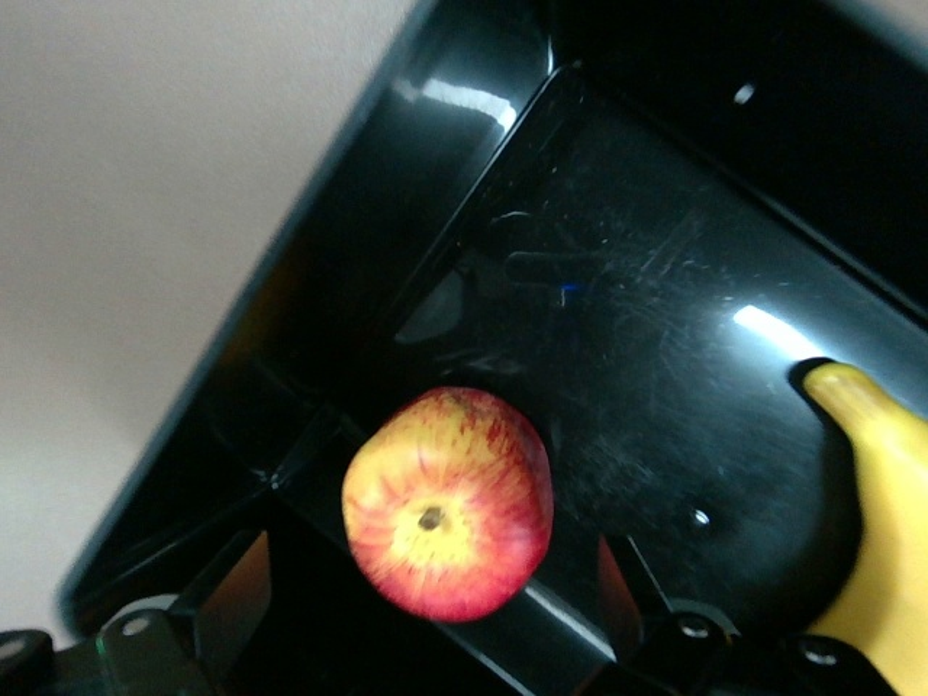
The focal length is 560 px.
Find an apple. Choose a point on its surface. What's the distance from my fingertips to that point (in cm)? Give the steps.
Where the fingertips would meet: pixel (433, 566), depth ~ 16.4 cm
Apple: pixel (445, 493), depth ~ 16.6 cm
Forward = object depth - fingertip depth = 16.6 - 16.4 = 0.2 cm
Right of the fingertips ~ 0.4 cm
Down from the fingertips ~ -2.1 cm
Distance = sqrt(forward**2 + right**2 + down**2) = sqrt(0.2**2 + 0.4**2 + (-2.1)**2) = 2.1 cm
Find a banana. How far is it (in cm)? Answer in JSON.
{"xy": [877, 615], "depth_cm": 18.6}
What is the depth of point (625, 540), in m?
0.145
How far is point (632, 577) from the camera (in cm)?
12.6
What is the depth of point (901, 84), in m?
0.107
